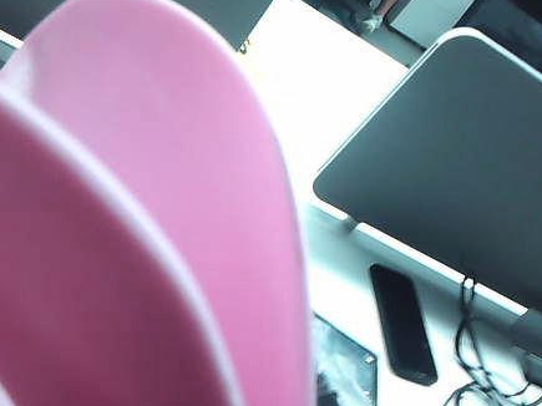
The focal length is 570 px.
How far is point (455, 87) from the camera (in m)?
0.715
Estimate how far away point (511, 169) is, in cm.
78.4
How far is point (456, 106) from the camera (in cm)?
73.1
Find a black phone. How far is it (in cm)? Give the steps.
Position in the image: (404, 323)
Opposite edges: (386, 267), (416, 383)
Apparent size = sqrt((416 - 386)^2 + (383 - 267)^2) = 120 px
Actual size ≈ 16.6 cm
Distance from the camera = focal length * actual size / apparent size = 570 * 16.6 / 120 = 78.8 cm
